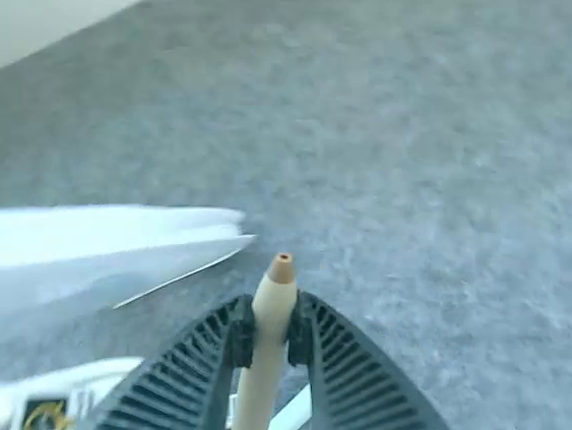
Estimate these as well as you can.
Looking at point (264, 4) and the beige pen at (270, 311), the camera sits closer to the beige pen at (270, 311).
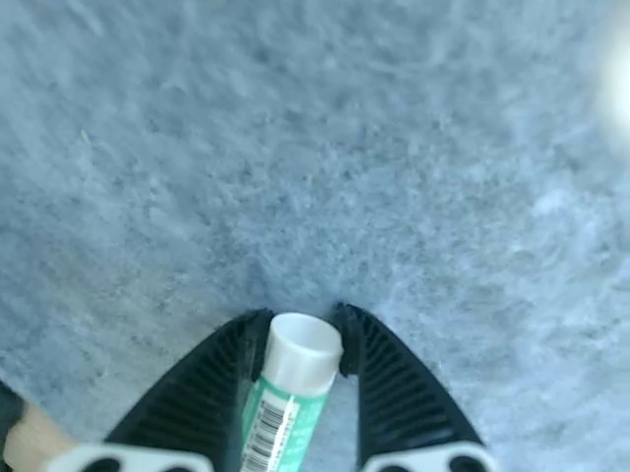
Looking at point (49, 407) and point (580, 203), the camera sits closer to point (580, 203).
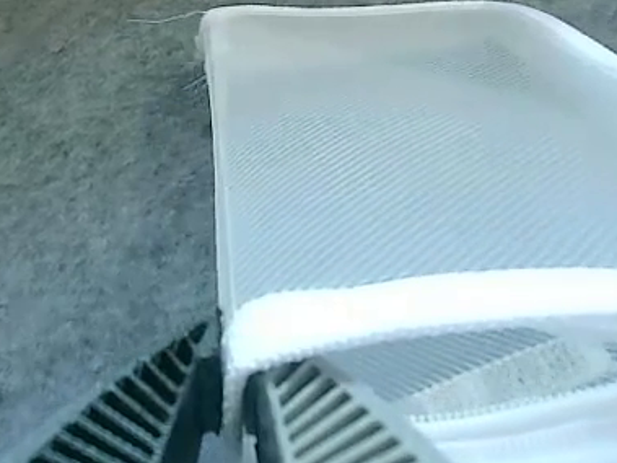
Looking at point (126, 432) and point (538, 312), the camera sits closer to point (126, 432).
